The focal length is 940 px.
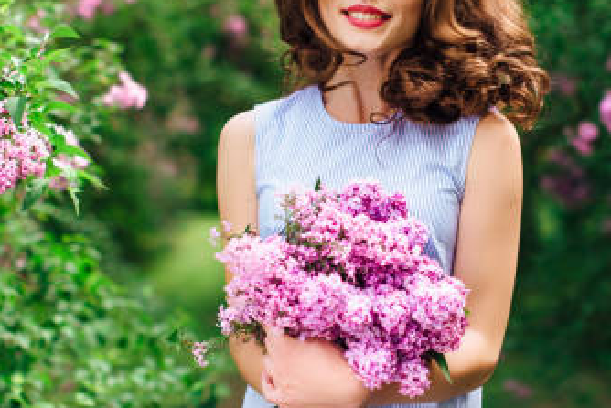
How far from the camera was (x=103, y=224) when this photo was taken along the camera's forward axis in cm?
814

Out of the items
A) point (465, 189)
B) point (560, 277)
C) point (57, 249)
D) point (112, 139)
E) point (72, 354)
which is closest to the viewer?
point (465, 189)

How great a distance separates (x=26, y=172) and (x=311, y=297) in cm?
74

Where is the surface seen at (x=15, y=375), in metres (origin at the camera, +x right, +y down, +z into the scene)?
(-0.84, 0.50, 2.77)

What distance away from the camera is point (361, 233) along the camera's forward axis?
1515 mm

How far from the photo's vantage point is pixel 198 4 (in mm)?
7401

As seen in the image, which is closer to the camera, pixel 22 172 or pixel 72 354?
pixel 22 172

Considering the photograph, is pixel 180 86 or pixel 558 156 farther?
pixel 180 86

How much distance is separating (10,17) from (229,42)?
5.44 metres

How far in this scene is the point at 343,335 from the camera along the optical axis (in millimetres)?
1561

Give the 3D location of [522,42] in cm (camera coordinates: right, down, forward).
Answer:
(48, -36, 205)

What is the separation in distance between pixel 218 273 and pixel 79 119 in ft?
25.0

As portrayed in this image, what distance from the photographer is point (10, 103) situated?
5.95 ft

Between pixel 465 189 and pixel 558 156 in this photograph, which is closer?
pixel 465 189

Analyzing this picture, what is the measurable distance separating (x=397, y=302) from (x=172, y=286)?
923 cm

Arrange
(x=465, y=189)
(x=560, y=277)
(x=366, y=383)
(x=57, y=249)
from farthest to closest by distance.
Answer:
(x=560, y=277)
(x=57, y=249)
(x=465, y=189)
(x=366, y=383)

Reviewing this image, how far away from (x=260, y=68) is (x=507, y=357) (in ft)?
12.1

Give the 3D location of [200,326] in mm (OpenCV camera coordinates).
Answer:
(-918, 1074, 8287)

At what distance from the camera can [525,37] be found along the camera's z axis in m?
2.07

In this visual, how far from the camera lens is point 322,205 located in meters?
1.56

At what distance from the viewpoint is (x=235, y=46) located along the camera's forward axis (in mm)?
8289

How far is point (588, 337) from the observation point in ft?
21.1

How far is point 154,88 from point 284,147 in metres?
6.00
